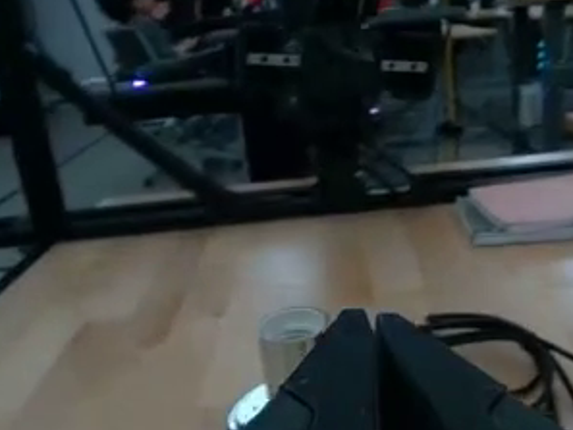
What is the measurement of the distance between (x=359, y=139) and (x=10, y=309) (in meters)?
0.414

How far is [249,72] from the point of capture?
22.19 inches

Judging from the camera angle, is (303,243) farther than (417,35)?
Yes

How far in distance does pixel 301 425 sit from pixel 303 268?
0.546 meters

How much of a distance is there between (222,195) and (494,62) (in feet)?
10.059

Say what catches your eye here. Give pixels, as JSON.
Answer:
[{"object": "person", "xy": [143, 18]}]

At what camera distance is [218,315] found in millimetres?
542

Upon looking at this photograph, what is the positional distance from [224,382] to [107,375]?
0.312 feet

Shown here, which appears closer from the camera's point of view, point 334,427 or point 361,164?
point 334,427

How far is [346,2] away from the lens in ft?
1.897

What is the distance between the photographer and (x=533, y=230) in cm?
60.3

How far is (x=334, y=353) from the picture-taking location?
87 mm

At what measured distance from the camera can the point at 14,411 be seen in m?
0.439

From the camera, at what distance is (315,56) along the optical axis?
0.552 m

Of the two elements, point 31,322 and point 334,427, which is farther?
point 31,322

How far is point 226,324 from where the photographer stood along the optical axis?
52.1 cm

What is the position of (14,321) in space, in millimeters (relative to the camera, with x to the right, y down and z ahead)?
(-250, 98, 585)

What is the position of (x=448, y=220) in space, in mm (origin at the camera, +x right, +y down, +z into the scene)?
(180, 7, 690)
